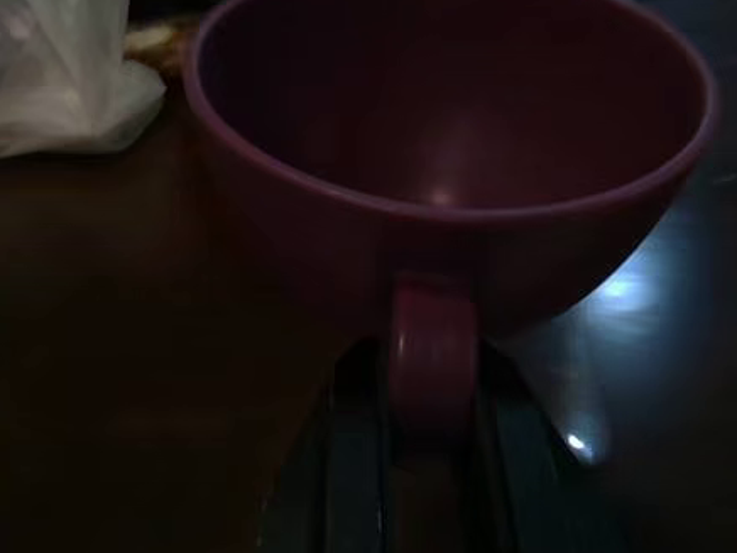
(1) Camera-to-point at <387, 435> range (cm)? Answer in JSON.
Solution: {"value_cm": 8.4}
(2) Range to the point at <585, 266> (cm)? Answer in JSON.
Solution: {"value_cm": 10.2}
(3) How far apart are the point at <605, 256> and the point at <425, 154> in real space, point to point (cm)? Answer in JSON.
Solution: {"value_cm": 7.8}
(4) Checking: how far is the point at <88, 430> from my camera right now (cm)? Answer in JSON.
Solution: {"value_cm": 25.5}
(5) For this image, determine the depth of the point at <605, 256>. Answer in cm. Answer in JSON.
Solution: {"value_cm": 10.2}
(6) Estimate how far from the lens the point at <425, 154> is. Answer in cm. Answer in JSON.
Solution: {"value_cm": 17.2}
